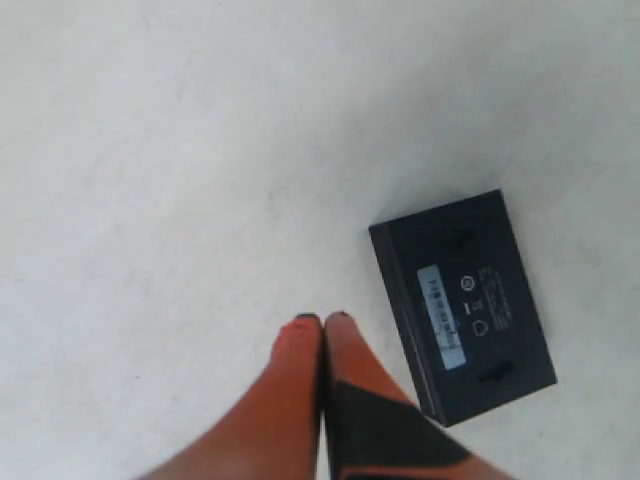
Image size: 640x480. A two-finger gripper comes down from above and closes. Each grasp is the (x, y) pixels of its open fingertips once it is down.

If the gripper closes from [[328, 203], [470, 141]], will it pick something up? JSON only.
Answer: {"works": false, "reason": "misses"}

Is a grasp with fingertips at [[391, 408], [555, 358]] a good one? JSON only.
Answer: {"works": true}

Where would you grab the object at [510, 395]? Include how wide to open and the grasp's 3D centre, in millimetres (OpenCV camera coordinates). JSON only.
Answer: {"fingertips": [[398, 420], [546, 323]], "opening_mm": 80, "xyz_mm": [67, 65, 211]}

